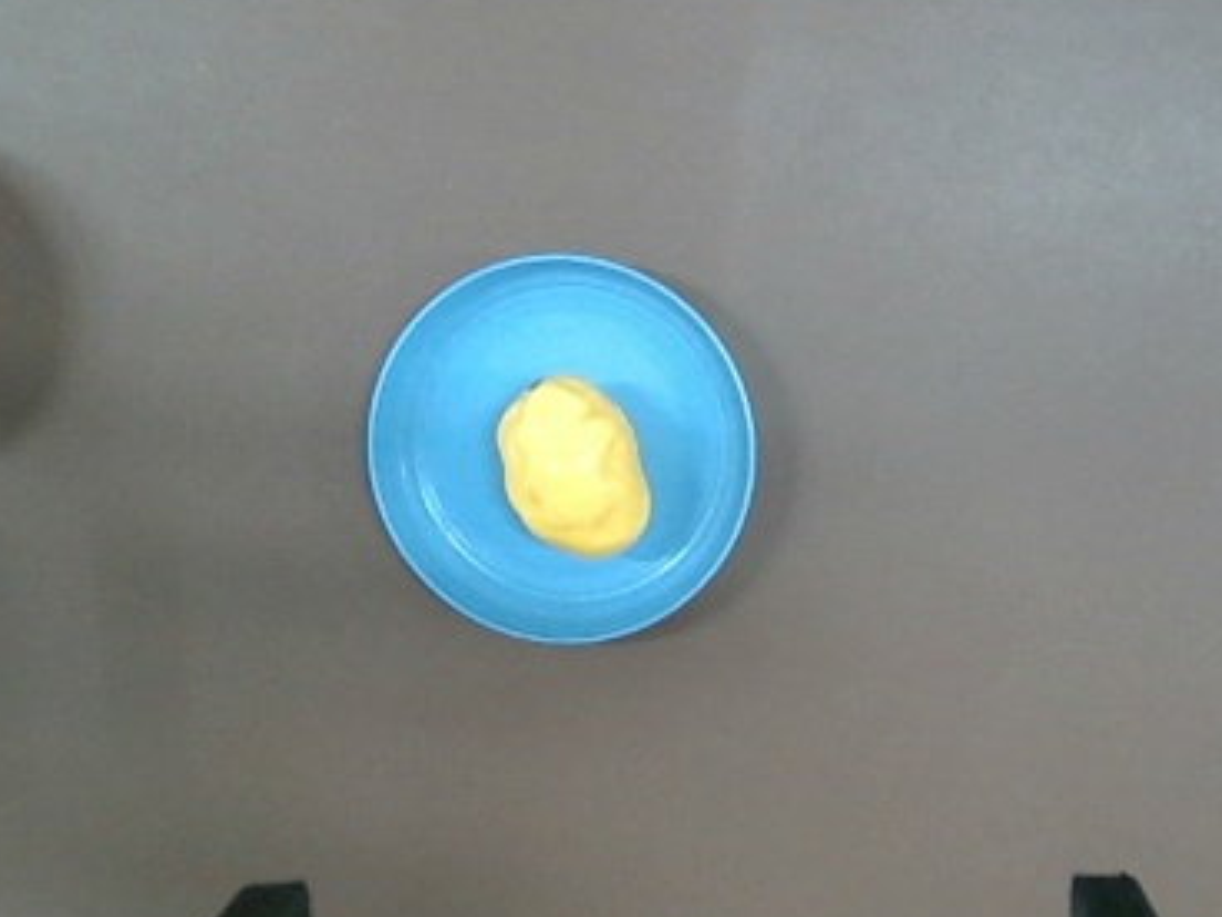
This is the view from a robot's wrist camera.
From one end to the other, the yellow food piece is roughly 9.0 centimeters.
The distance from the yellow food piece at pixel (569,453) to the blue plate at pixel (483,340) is 8.6 centimeters.
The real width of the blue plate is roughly 19.8 centimeters.
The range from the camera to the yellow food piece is 61.5 centimeters.
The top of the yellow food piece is 5.7 centimeters above the table.
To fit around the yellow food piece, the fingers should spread 6.4 centimeters.
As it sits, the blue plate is 2.0 centimeters tall.
